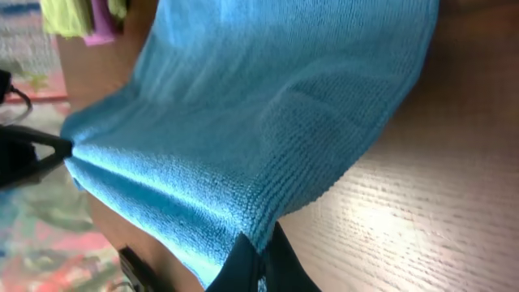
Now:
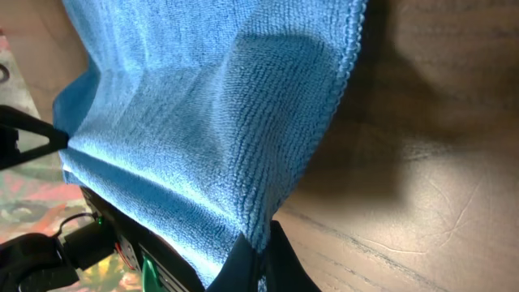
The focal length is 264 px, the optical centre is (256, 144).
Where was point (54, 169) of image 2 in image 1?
[80, 220]
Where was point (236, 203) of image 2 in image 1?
moved
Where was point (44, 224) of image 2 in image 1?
[60, 274]
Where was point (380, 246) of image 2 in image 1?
out of view
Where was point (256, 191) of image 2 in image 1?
moved
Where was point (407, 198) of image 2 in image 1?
out of view
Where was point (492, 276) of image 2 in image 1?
out of view
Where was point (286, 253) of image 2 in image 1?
on the gripper
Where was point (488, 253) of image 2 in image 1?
out of view
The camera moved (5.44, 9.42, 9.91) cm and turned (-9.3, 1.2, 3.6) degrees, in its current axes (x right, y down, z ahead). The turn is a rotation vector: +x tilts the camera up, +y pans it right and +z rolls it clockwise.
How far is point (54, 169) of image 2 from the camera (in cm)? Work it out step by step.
In image 1: (80, 220)
Lens distortion: small
With the camera's turn undone = (80, 220) rotated by (9.3, -1.2, -3.6) degrees = (82, 187)
Parallax in x = 82 − 54 = 28 px
Pixels from centre = 82 − 256 = -174 px
Depth = (focal length × move right − pixels from centre × move ahead) ÷ parallax = (264 × 5.44 − (-174) × 9.91) ÷ 28 = (1436.16 − (-1724.34)) ÷ 28 = 3160.5 ÷ 28 = 112.9 cm
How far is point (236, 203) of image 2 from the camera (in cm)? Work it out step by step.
In image 1: it moved, so can't triangulate
Depth by eye ≈ 9.2 cm
